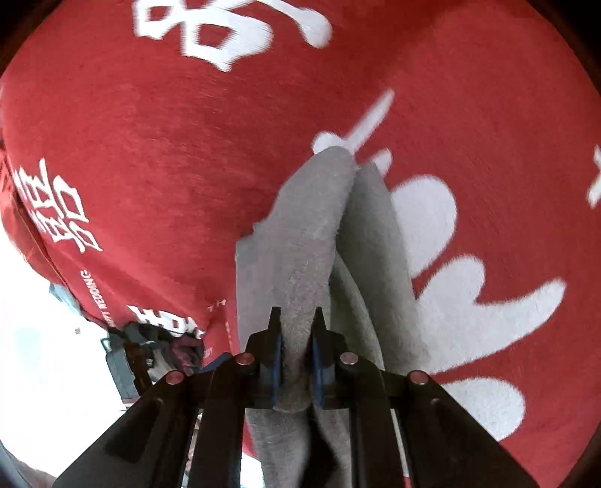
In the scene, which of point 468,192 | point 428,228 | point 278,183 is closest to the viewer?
point 468,192

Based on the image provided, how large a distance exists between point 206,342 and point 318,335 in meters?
0.689

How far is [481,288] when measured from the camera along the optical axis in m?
0.088

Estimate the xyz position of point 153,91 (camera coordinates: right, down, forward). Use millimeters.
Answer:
(-129, -147, 137)

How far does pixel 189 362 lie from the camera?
0.718 metres

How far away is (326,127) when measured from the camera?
0.687 feet

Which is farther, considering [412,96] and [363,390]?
[412,96]

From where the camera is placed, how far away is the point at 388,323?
12.9 centimetres

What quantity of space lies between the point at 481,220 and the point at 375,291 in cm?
7.9

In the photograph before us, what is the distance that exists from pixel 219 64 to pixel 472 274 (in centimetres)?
22.8

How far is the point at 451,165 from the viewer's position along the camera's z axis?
0.339 ft

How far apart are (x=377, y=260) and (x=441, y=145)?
0.085m

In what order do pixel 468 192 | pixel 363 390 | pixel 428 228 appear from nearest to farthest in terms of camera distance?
1. pixel 363 390
2. pixel 468 192
3. pixel 428 228

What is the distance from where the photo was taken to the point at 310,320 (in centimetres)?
10.6

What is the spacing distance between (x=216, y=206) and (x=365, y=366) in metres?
0.262

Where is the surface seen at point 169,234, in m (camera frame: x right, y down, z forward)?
(-0.187, -0.029, 0.300)

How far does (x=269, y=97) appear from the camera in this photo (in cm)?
16.9

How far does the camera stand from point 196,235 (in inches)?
12.35

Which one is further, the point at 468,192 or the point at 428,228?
the point at 428,228

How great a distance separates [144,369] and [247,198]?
26.0 centimetres

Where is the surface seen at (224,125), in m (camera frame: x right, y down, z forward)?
(-0.067, -0.120, 0.183)

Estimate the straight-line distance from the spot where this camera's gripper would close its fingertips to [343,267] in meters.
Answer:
0.044

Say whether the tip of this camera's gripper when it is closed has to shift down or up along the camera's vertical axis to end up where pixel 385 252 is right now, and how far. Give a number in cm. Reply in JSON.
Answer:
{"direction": "up", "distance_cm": 3.8}

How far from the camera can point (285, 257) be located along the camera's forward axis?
140mm

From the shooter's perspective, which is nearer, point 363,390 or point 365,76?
point 363,390

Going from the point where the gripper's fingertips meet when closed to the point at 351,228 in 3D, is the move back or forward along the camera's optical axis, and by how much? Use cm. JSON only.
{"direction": "forward", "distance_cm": 3.2}

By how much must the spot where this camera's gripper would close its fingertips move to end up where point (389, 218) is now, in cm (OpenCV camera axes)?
(5.8, -6.0, 0.9)
